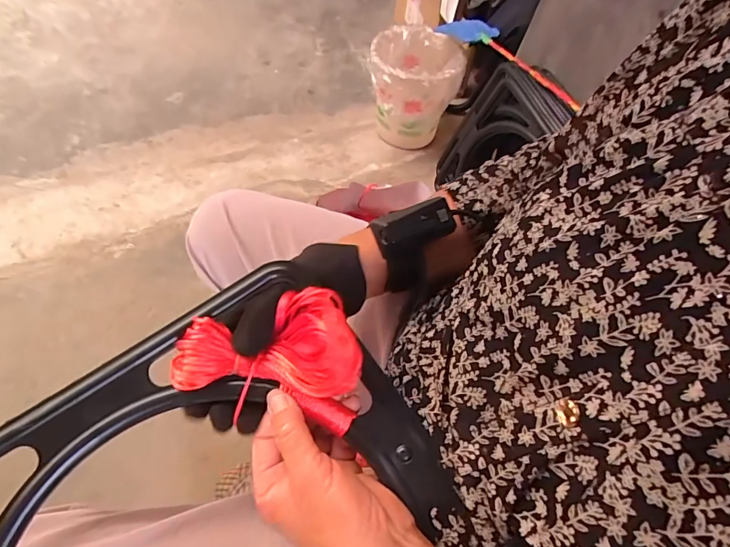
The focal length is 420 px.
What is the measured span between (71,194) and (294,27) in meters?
0.783

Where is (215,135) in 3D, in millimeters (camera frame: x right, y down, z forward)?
(-394, -365, 1110)

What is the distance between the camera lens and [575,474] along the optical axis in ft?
0.638

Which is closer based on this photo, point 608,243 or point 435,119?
point 608,243

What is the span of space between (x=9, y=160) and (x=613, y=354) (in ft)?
4.465

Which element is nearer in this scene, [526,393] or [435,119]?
[526,393]

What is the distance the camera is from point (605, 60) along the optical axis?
698 millimetres

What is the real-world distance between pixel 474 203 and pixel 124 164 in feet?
3.310

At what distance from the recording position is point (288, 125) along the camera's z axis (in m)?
1.121

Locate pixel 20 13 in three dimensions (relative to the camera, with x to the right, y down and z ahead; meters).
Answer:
(-1.081, -0.817, 1.320)

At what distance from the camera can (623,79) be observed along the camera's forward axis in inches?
10.49

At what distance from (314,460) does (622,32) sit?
755 millimetres

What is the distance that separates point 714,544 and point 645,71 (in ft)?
0.810

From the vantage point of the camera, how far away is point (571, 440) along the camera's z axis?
0.637 ft

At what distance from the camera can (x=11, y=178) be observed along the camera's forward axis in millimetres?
1027

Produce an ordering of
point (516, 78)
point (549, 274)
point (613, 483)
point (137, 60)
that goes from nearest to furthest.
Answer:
point (613, 483) → point (549, 274) → point (516, 78) → point (137, 60)

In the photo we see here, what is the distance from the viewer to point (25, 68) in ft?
3.938

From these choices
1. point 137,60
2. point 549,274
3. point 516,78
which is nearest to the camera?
point 549,274

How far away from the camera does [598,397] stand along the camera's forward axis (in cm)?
18.8

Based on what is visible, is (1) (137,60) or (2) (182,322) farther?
(1) (137,60)

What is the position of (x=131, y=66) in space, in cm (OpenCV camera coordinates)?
(-66.0, -58.5, 119.0)

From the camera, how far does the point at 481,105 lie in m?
0.867

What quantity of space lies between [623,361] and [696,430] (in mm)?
39
